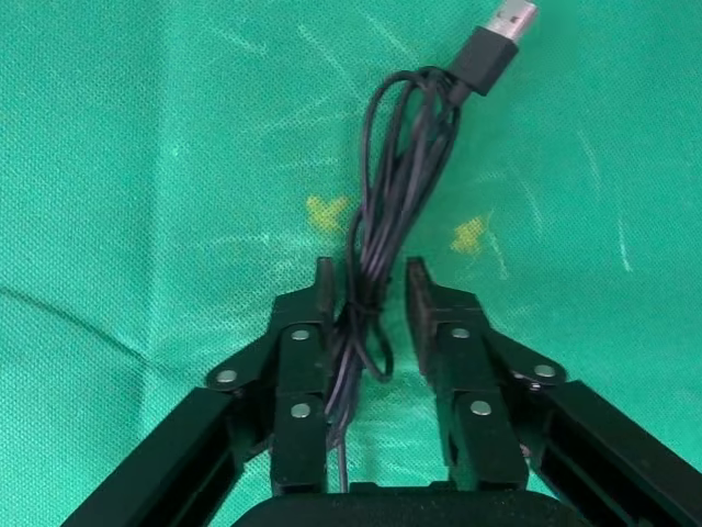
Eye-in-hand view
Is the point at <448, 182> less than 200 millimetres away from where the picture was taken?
Yes
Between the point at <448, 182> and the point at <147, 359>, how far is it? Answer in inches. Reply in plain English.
Straight-line distance, the point at <147, 359> to the point at <448, 182>: 4.7 inches.
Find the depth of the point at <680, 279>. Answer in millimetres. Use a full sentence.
The camera sees the point at <680, 279> at a depth of 204 millimetres.
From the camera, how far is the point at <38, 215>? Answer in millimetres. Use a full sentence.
The estimated depth of the point at <38, 215> from the camera is 145 millimetres.
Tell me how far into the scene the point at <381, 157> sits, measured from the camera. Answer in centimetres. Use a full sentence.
Along the camera's viewing axis, the point at <381, 157> is 15.3 centimetres out.
